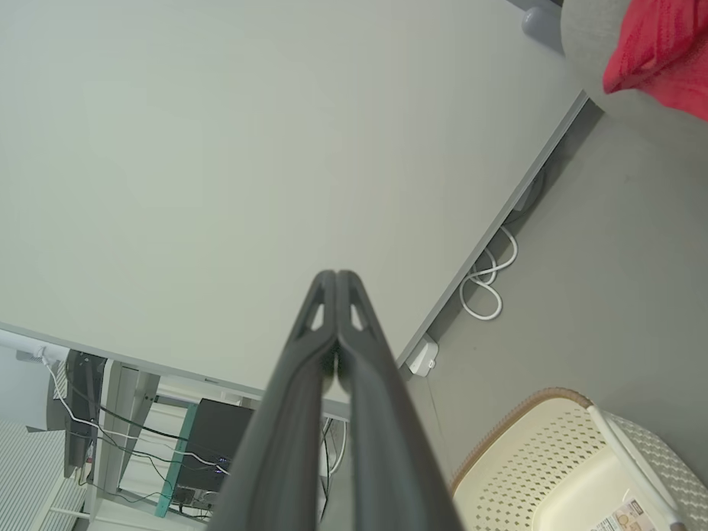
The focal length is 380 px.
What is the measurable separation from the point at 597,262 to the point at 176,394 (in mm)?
2315

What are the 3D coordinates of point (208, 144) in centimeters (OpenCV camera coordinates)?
(-24.9, -20.8, 62.2)

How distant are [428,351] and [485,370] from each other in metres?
0.192

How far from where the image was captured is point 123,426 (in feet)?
3.771

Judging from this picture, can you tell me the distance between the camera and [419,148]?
0.664 metres

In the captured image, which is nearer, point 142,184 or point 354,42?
point 354,42

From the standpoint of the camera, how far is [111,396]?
1.027m

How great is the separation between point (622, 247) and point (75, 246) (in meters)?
0.961

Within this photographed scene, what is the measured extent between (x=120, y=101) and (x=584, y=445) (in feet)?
2.744

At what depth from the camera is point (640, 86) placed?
247 millimetres

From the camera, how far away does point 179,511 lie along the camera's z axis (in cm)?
166.3

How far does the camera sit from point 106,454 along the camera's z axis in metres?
1.221

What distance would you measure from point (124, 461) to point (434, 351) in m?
1.286

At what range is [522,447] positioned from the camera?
49.2 centimetres

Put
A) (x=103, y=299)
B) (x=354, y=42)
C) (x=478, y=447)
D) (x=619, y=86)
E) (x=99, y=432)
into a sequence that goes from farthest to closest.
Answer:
(x=99, y=432), (x=103, y=299), (x=354, y=42), (x=478, y=447), (x=619, y=86)

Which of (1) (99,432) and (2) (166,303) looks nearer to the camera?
(2) (166,303)

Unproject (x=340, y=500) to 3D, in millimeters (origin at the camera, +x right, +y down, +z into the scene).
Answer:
(-44, 720, 1134)

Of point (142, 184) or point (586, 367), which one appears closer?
point (586, 367)

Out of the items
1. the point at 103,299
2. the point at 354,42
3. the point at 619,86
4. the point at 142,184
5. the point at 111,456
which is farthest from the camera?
the point at 111,456

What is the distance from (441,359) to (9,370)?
110.1 centimetres

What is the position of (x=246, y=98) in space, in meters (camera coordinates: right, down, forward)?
(-0.175, -0.270, 0.591)

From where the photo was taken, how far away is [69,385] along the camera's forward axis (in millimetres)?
972

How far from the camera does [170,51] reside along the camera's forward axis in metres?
0.543
